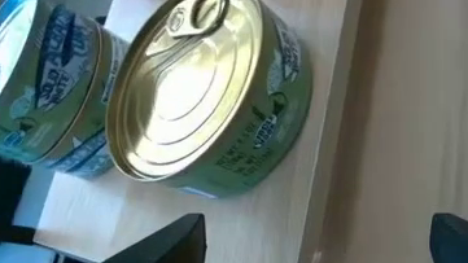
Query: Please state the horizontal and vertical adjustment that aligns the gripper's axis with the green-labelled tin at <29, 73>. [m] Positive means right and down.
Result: (-0.119, -0.030)
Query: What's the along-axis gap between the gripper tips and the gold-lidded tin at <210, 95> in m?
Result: 0.045
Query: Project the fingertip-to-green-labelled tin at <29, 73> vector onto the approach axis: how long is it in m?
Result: 0.083
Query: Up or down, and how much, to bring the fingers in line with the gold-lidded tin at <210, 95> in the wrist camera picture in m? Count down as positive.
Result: -0.028
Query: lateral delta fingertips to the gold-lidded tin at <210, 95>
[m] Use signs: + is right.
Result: -0.035
